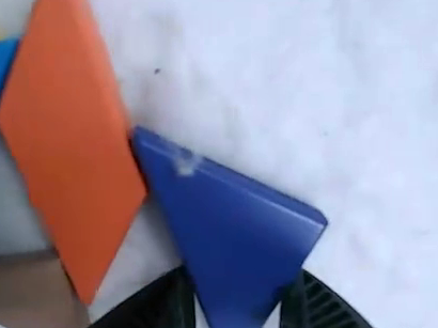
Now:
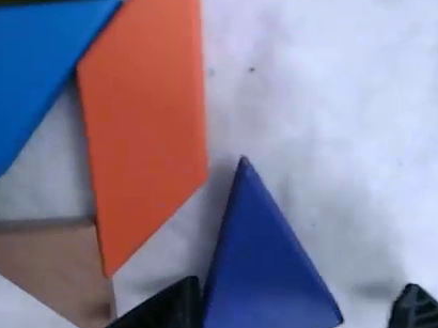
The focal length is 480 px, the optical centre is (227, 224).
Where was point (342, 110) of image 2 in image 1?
[254, 90]
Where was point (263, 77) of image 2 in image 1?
[169, 76]
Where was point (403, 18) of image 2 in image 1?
out of view
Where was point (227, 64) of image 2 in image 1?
[132, 72]
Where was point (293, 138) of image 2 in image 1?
[214, 128]
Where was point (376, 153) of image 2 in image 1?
[300, 125]
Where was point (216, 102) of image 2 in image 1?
[132, 110]
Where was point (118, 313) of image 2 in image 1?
out of view
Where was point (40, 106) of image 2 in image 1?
out of view
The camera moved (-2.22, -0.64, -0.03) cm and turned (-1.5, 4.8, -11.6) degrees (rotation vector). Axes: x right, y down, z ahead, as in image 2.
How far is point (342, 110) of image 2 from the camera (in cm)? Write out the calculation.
In image 1: (254, 90)
Lens distortion: small
With the camera's turn undone = (254, 90) rotated by (1.5, -4.8, 11.6) degrees = (242, 81)
Shift in x = 242 - 342 = -100 px
Pixels from centre = 242 - 227 = 15 px
Depth = (focal length × move right - pixels from centre × move ahead) / shift = (480 × (-2.22) - 15 × (-0.03)) / (-100) = (-1065.6 - (-0.45)) / (-100) = -1065.15 / (-100) = 10.7 cm
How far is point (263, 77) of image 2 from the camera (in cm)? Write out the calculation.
In image 1: (169, 76)
Lens distortion: small
With the camera's turn undone = (169, 76) rotated by (1.5, -4.8, 11.6) degrees = (160, 48)
Shift in x = 160 - 263 = -103 px
Pixels from centre = 160 - 227 = -67 px
Depth = (focal length × move right - pixels from centre × move ahead) / shift = (480 × (-2.22) - (-67) × (-0.03)) / (-103) = (-1065.6 - 2.01) / (-103) = -1067.61 / (-103) = 10.4 cm
